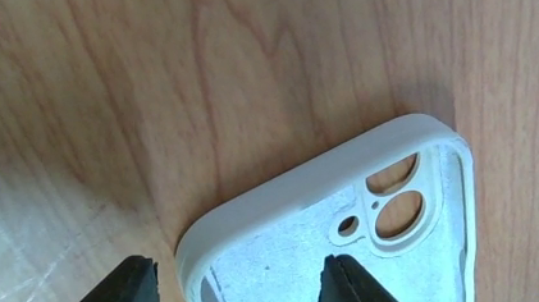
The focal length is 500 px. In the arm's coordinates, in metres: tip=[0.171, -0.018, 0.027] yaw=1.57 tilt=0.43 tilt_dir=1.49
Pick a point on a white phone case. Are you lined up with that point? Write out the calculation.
White phone case: pixel (278, 293)
Where the gripper would land: (213, 242)
Error right in the image ≈ 0.020 m
Error up in the image ≈ -0.031 m
Image right, in the arm's axes = (cos(yaw), sin(yaw)) = (cos(1.57), sin(1.57)) = (0.001, 1.000)
Image up, in the arm's axes = (-sin(yaw), cos(yaw)) = (-1.000, 0.001)
Move = error right × image right + error up × image up = 0.020 × (0.001, 1.000) + (-0.031) × (-1.000, 0.001) = (0.031, 0.020) m
New position = tip + move = (0.171, -0.018) + (0.031, 0.020) = (0.202, 0.002) m
Length of the move = √(0.031² + 0.020²) = 0.037 m
Lined up (within 0.02 m)? 0.037 ≥ 0.02, so no
